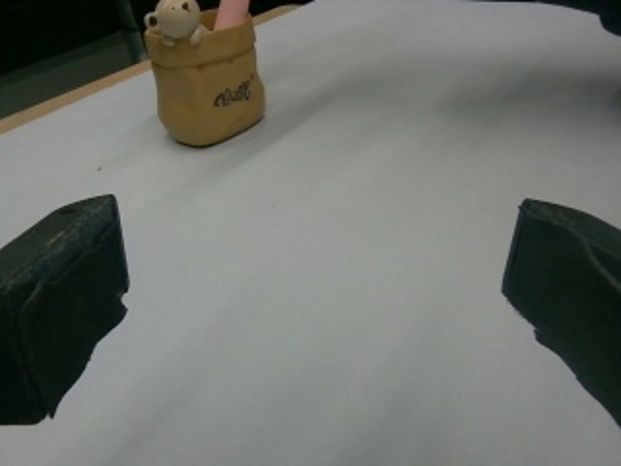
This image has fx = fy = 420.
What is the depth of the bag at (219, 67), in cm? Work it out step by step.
Physical size ≈ 7.2 cm
Endpoints: (156, 78), (256, 62)
Size in the image = √((256 - 156)² + (78 - 62)²) = 101 px
Depth = focal length · physical size / size in the image = 420 · 7.2 / 101 = 29.9 cm
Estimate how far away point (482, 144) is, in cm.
28.4
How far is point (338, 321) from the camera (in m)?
0.18
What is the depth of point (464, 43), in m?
0.43
